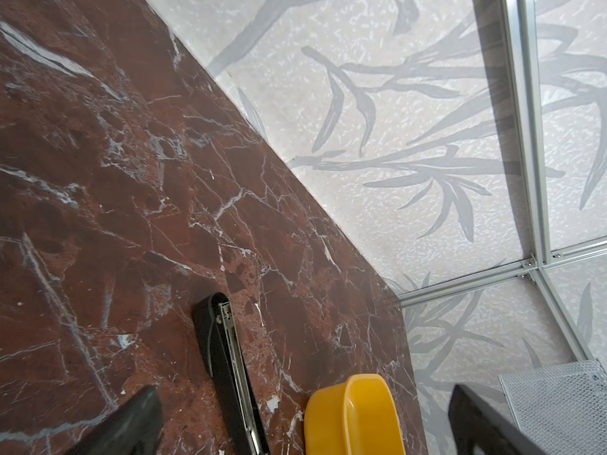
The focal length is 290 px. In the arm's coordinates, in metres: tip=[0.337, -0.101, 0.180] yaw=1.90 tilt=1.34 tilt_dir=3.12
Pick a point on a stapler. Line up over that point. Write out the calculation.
Stapler: at (230, 374)
Spot straight below the gripper: (59, 445)
Offset right in the image ~ 0.097 m
Offset up in the image ~ 0.054 m
Image right, in the arm's axes = (cos(yaw), sin(yaw)) = (cos(1.90), sin(1.90)) = (-0.323, 0.946)
Image up, in the arm's axes = (-sin(yaw), cos(yaw)) = (-0.946, -0.323)
Move = offset right * image right + offset up * image up = 0.097 * (-0.323, 0.946) + 0.054 * (-0.946, -0.323) = (-0.082, 0.074) m
New position = tip + move = (0.337, -0.101) + (-0.082, 0.074) = (0.255, -0.027) m
Length of the move = sqrt((-0.082)**2 + 0.074**2) = 0.110 m
Lined up before the move (within 0.02 m)? 0.110 >= 0.02, so no
